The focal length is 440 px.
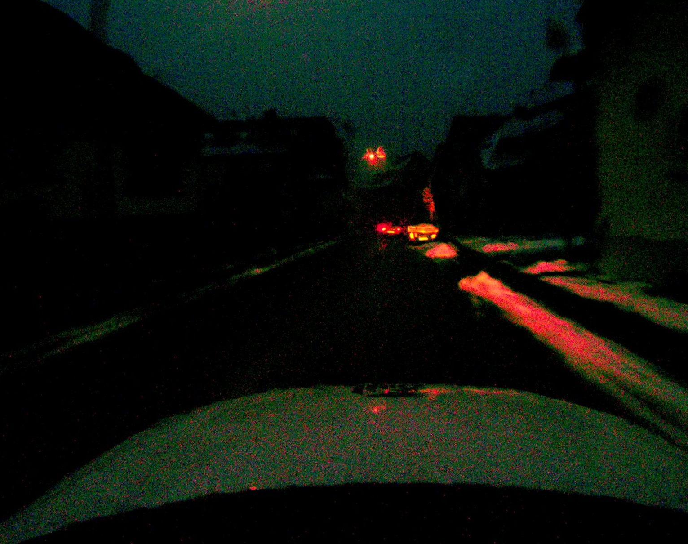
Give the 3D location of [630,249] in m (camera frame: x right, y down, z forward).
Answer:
(5.51, -0.42, 7.97)

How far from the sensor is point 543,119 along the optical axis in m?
24.4

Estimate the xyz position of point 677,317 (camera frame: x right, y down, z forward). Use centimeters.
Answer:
(417, 56, 523)

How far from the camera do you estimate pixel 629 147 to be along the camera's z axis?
299 inches

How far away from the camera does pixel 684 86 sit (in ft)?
20.7

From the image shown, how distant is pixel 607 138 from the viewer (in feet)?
26.7

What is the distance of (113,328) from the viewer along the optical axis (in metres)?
6.65

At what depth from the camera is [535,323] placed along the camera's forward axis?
578 centimetres

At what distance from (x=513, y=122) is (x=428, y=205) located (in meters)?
19.2

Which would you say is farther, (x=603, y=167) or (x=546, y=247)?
(x=546, y=247)

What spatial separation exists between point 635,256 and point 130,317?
8.88 m

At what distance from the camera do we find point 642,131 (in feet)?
23.7

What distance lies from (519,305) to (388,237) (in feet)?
88.4

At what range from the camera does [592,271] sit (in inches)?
364

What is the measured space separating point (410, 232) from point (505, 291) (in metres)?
16.7

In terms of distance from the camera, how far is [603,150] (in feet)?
27.3

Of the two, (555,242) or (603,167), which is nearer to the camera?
(603,167)

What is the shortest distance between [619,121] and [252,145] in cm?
3163

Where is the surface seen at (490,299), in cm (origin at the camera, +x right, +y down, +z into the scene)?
(266, 47, 785)

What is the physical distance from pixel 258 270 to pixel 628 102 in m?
9.90
